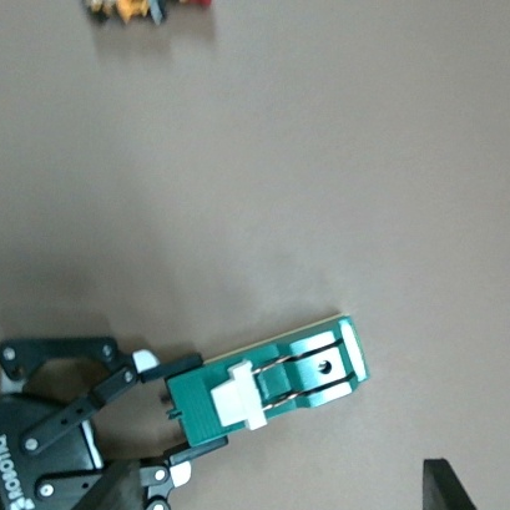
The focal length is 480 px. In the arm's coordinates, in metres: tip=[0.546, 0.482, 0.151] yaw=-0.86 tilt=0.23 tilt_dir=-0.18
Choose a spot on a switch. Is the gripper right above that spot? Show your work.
Switch: at (267, 384)
Going straight down, the gripper lands at: (257, 409)
Gap right in the picture ≈ 0.008 m
Gap up in the picture ≈ 0.013 m
Picture right, in the arm's axes = (cos(yaw), sin(yaw)) = (cos(-0.86), sin(-0.86)) = (0.652, -0.758)
Picture up, in the arm's axes = (-sin(yaw), cos(yaw)) = (0.758, 0.652)
Move = gap right · picture right + gap up · picture up = 0.008 · (0.652, -0.758) + 0.013 · (0.758, 0.652) = (0.015, 0.002) m
Goal = tip + move = (0.546, 0.482) + (0.015, 0.002) = (0.561, 0.484) m
Length of the move = √(0.015² + 0.002²) = 0.015 m
Lined up (within 0.02 m)? 0.015 < 0.02, so yes
